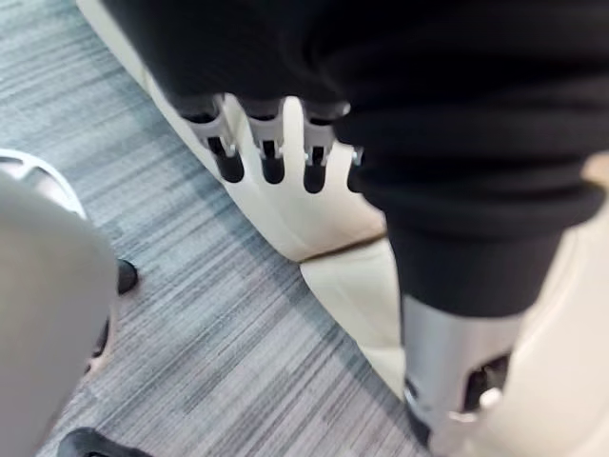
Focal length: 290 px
**If I'm looking through this camera, how far away is the surface at [186, 365]? I need it in centimeters. Number only.**
52.7

**Does the surface at [476, 351] lie beyond 4.2 cm of the camera? (yes/no)**
Yes

**Can you tell how far the surface at [337, 289] is from the camera? I need it in centimeters. Number only.**
44.7

**From this vantage point, how far off is the surface at [216, 328]? I need it in centimeters. Number only.**
55.8

**depth from camera for the surface at [257, 334]
I need it in centimeters. Number only.**
58.7

